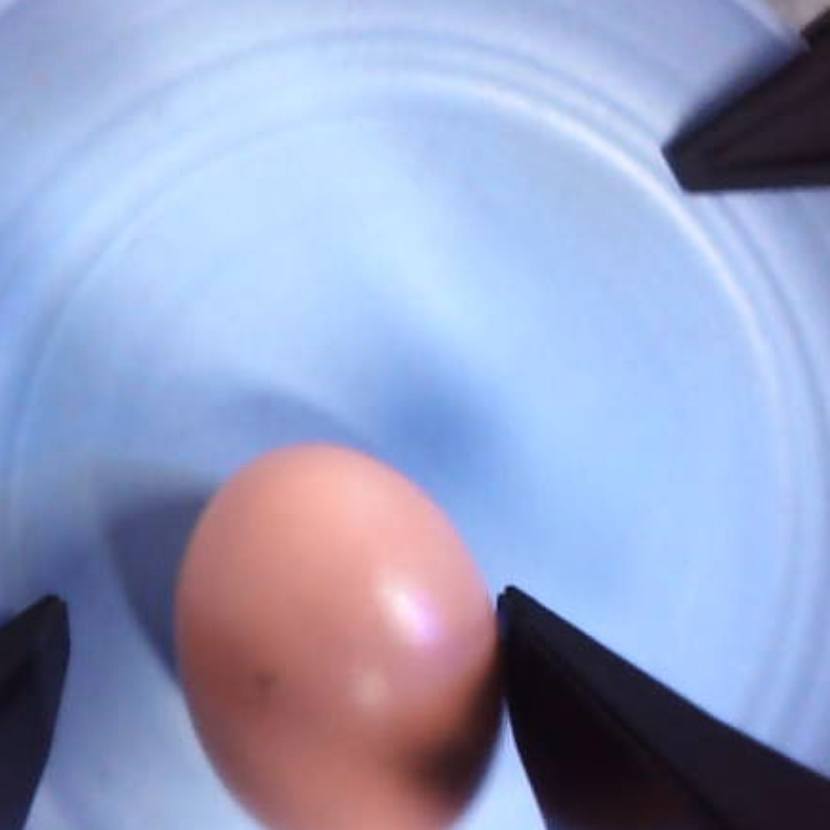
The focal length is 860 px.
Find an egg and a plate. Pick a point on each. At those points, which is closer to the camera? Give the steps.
Egg: at (336, 617), depth ~ 10.8 cm
Plate: at (184, 214), depth ~ 15.9 cm
Depths: 10.8 < 15.9
Answer: egg
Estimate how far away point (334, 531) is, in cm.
11.3
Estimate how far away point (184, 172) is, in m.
0.16
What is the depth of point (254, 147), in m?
0.16
